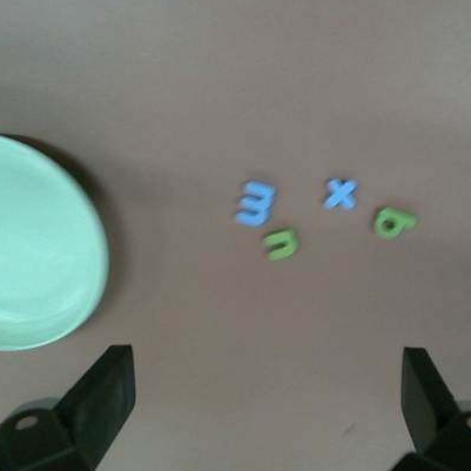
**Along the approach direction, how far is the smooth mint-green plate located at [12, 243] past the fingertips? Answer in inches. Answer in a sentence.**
In the gripper's forward direction, the gap from the tips to the smooth mint-green plate located at [12, 243] measures 9.5 in.

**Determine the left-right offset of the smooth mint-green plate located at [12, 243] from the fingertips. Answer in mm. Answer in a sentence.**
I need to move sideways to line up with the smooth mint-green plate located at [12, 243], and the move is 244 mm left.

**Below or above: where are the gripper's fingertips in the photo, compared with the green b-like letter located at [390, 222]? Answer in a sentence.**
The gripper's fingertips appear below the green b-like letter located at [390, 222] in the photo.

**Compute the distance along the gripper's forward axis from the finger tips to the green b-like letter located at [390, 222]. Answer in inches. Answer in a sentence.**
Projected onto the approach axis, the distance from the fingertips to the green b-like letter located at [390, 222] comes to 9.5 in.

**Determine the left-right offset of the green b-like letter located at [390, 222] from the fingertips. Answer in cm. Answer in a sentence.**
The lateral move that lines the hand up with the green b-like letter located at [390, 222] is 9.3 cm right.

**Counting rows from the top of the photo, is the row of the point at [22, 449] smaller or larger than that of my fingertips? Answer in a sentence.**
The row number is larger for the point at [22, 449].

